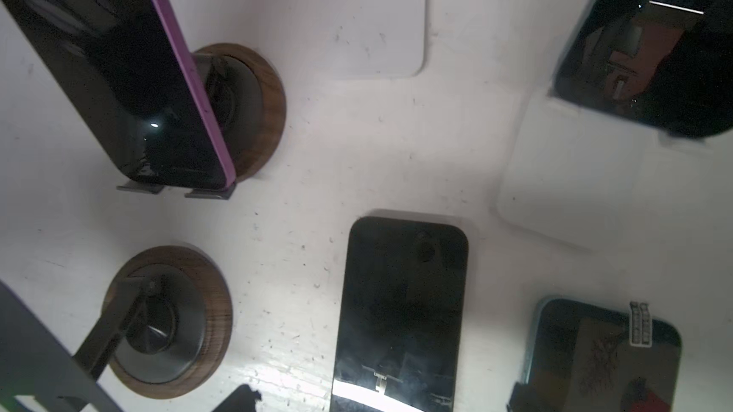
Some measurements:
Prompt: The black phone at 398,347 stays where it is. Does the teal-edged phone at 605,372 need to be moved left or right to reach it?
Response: left

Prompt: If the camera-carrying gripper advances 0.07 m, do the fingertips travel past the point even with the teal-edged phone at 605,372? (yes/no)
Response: Yes

